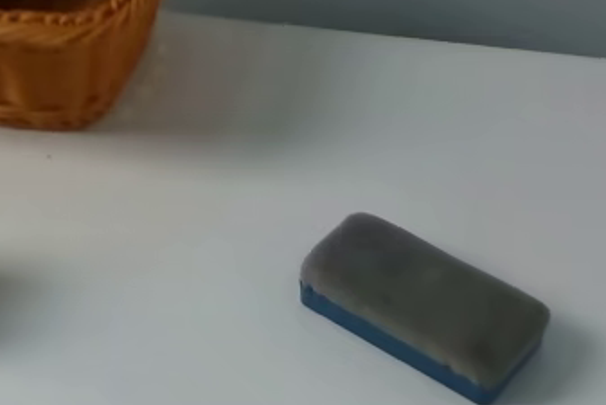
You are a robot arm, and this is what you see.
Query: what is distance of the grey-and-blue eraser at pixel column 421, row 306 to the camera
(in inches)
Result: Approximately 19.0 in.
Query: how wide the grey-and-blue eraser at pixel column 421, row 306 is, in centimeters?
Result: Approximately 5.2 cm.
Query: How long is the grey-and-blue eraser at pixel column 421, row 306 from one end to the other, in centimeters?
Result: Approximately 11.1 cm.
